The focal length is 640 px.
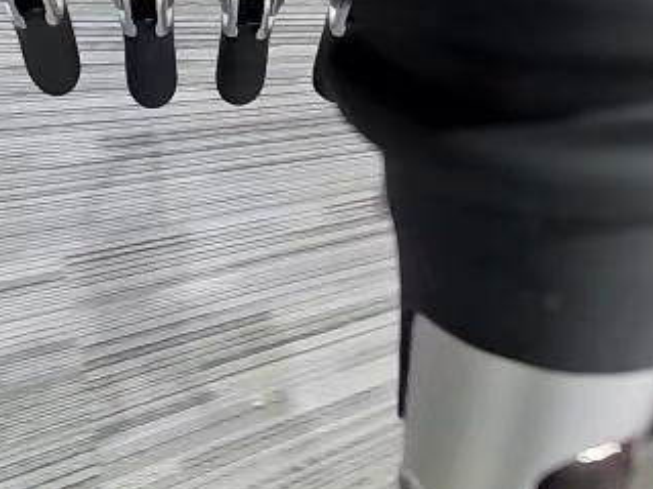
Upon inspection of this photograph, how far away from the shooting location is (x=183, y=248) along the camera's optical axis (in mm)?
692

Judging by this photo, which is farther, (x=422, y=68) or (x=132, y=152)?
(x=132, y=152)

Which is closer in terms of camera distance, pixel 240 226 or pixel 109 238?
pixel 109 238

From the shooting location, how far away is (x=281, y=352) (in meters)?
0.76

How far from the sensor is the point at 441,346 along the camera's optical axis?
0.250 feet

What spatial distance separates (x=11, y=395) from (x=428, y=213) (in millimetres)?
607

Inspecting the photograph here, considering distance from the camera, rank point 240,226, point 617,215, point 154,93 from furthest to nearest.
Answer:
1. point 240,226
2. point 154,93
3. point 617,215

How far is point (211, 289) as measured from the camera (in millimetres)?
711

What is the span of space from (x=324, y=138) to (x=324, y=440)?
1.253 feet

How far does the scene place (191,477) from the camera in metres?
0.68

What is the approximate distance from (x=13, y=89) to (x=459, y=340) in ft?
2.08

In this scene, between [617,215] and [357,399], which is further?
[357,399]

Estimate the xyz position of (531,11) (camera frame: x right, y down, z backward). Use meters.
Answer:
(0.016, -0.018, -0.052)

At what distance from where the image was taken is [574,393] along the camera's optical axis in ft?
0.23

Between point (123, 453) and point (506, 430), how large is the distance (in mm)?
631

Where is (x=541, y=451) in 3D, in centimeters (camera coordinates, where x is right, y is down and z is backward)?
(2.4, 2.3, -7.6)

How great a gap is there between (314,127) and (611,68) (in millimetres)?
783

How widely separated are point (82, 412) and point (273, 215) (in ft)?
1.03

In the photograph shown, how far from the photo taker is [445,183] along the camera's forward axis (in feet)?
0.21

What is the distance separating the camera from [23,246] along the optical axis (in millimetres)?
586

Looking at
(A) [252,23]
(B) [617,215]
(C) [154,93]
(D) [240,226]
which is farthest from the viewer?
(D) [240,226]

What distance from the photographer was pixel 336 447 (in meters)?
0.80

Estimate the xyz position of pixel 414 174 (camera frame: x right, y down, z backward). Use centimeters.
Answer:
(0.9, -0.7, -6.5)
